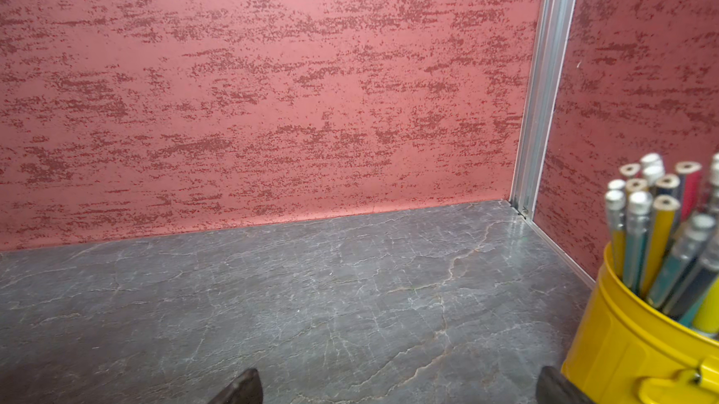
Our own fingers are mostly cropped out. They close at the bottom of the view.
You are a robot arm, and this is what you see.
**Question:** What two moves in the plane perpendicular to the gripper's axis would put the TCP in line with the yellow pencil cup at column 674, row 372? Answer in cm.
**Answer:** You'd move 12.9 cm to the right and 2.6 cm down.

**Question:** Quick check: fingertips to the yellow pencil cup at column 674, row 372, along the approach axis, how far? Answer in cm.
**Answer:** Roughly 2.7 cm ahead of the tips.

